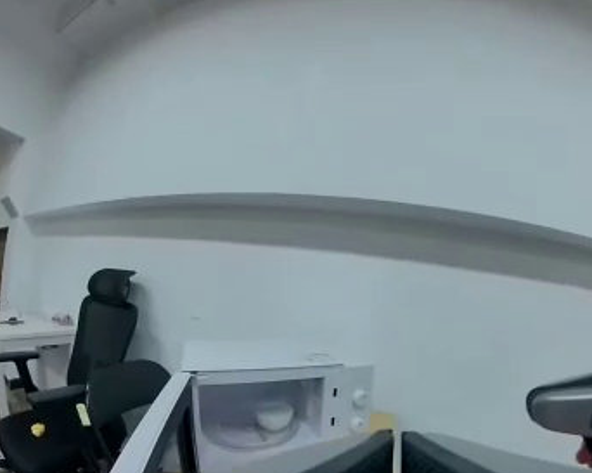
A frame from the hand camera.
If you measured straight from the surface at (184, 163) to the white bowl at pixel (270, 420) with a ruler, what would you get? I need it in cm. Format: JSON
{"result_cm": 110.3}
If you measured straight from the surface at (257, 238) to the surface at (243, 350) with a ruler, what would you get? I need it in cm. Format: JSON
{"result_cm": 58.2}
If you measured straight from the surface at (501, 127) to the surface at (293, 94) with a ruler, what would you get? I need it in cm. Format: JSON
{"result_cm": 80.5}
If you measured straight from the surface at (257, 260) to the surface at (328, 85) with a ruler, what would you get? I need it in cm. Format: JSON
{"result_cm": 75.9}
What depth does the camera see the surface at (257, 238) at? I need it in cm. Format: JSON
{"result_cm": 118.6}
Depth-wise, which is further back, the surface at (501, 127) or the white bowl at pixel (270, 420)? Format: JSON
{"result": "surface at (501, 127)"}
